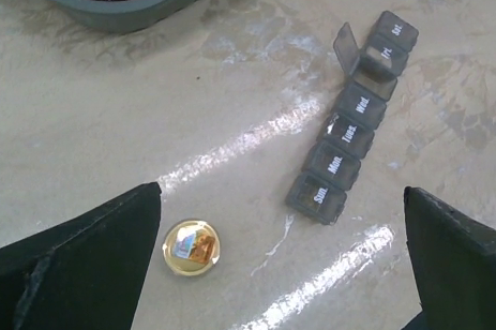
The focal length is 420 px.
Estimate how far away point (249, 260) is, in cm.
30.1
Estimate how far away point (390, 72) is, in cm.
36.2
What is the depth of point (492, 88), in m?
0.423
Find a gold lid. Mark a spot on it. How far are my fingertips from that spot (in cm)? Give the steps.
Where the fingertips would meet: at (280, 193), depth ≈ 14.8 cm
Gold lid: at (191, 249), depth ≈ 27.9 cm
Forward = object depth - fingertip depth = 27.9 - 14.8 = 13.1 cm
Right of the fingertips ≈ -6.7 cm
Down from the fingertips ≈ 5.9 cm
Straight-line distance = √(forward² + right² + down²) = √(13.1² + (-6.7)² + 5.9²) = 15.9 cm
